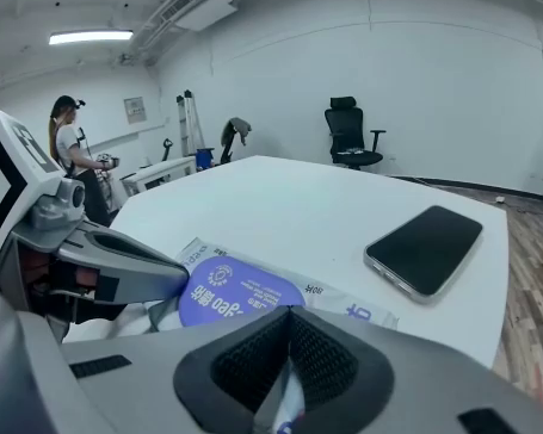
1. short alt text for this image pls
Gripper over packet on white table
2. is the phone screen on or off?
The phone screen looks dark, so it appears to be off.
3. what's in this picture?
A gripper is at a white table with a purple-labelled packet and a phone on it, while a person in a cap stands in the background near an office chair and a ladder.
4. distance from camera to the spot at [386, 135], in feet? Round it.
6 ft.
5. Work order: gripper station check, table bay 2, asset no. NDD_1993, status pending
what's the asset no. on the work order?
The asset no. is NDD_1993.
